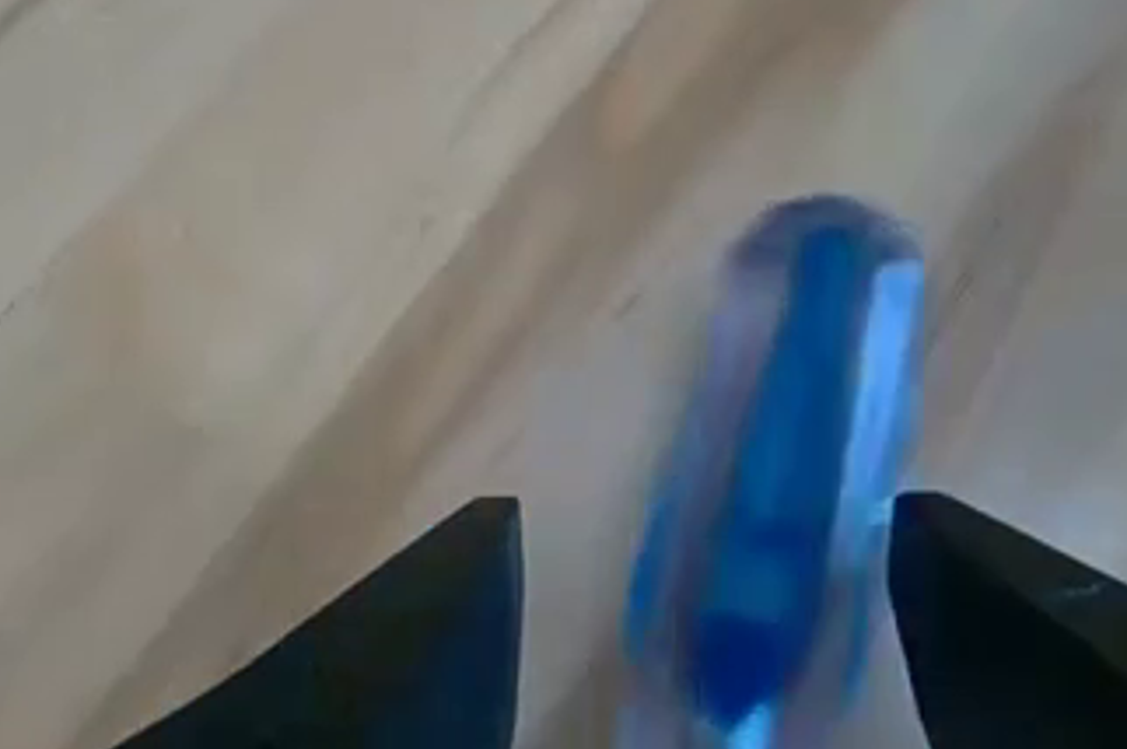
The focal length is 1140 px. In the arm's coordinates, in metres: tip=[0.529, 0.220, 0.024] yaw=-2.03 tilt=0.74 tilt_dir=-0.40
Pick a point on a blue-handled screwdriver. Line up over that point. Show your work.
Blue-handled screwdriver: pixel (771, 467)
Going straight down, the gripper lands at: (713, 574)
Gap right in the picture ≈ 0.007 m
Gap up in the picture ≈ 0.012 m
Picture right, in the arm's axes = (cos(yaw), sin(yaw)) = (cos(-2.03), sin(-2.03)) = (-0.443, -0.896)
Picture up, in the arm's axes = (-sin(yaw), cos(yaw)) = (0.896, -0.443)
Move = gap right × picture right + gap up × picture up = 0.007 × (-0.443, -0.896) + 0.012 × (0.896, -0.443) = (0.008, -0.012) m
Target = tip + move = (0.529, 0.220) + (0.008, -0.012) = (0.537, 0.208) m
Distance to move = √(0.008² + (-0.012)²) = 0.014 m
Lined up before moving (within 0.02 m)? 0.014 < 0.02, so yes
